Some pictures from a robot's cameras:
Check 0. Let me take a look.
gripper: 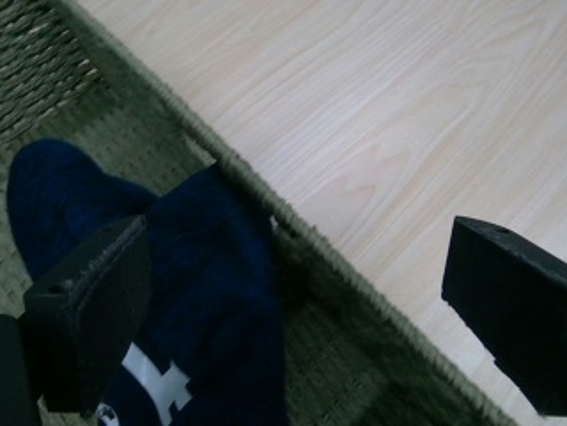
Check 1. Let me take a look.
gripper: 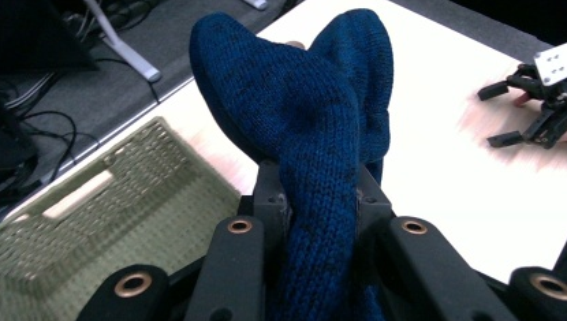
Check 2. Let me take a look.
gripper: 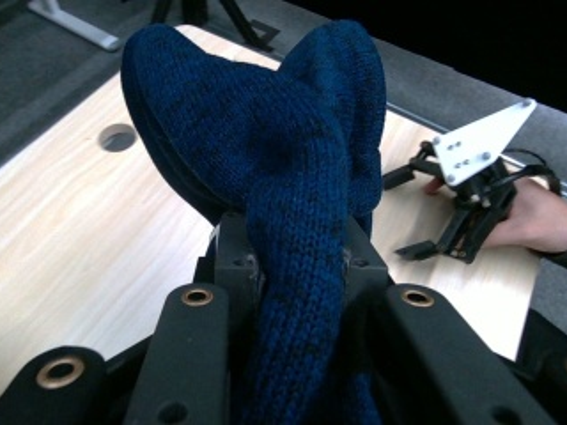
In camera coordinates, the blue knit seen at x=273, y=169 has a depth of 4 inches.
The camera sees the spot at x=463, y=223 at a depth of 16 inches.
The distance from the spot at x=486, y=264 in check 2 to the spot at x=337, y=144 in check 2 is 17 inches.
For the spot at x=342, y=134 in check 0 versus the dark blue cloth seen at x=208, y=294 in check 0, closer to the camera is the dark blue cloth seen at x=208, y=294 in check 0.
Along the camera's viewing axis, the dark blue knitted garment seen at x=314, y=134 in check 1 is 4 inches out.
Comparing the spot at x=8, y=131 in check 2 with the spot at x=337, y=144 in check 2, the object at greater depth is the spot at x=8, y=131 in check 2.
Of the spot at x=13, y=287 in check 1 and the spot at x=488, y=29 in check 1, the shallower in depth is the spot at x=13, y=287 in check 1.
